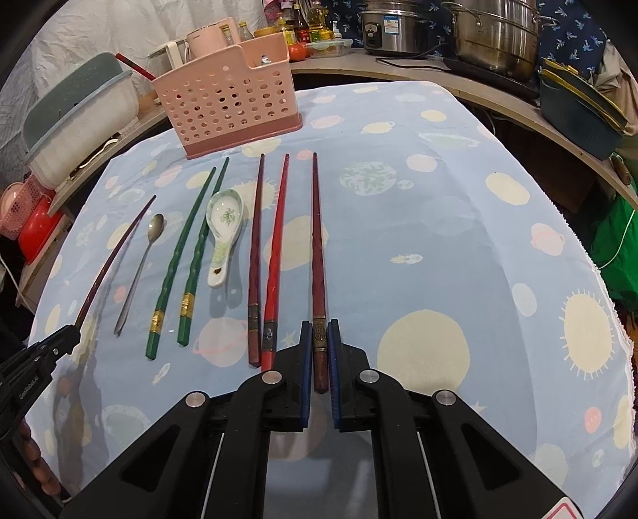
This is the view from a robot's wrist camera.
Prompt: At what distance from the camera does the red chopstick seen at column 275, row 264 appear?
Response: 175 millimetres.

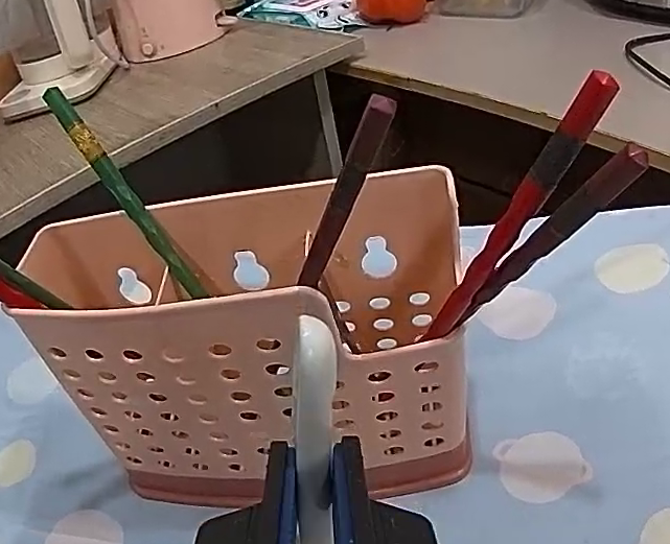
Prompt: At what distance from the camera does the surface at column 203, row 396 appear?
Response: 266 millimetres.

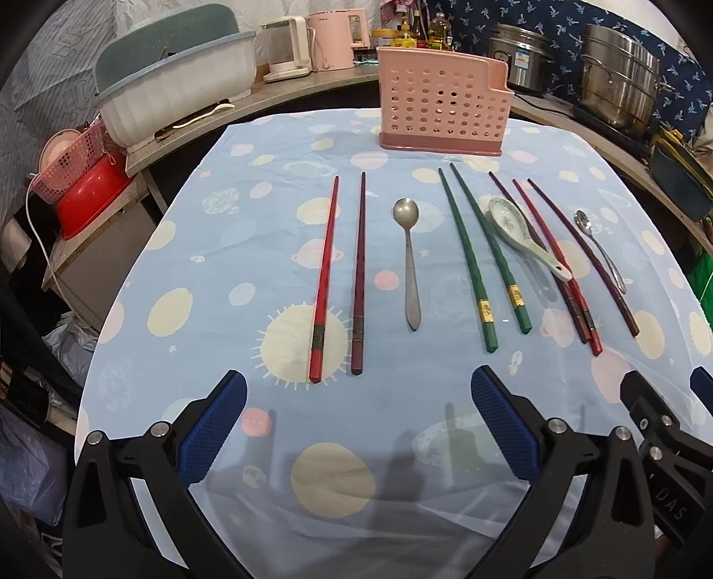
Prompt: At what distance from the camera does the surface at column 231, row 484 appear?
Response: 122 millimetres.

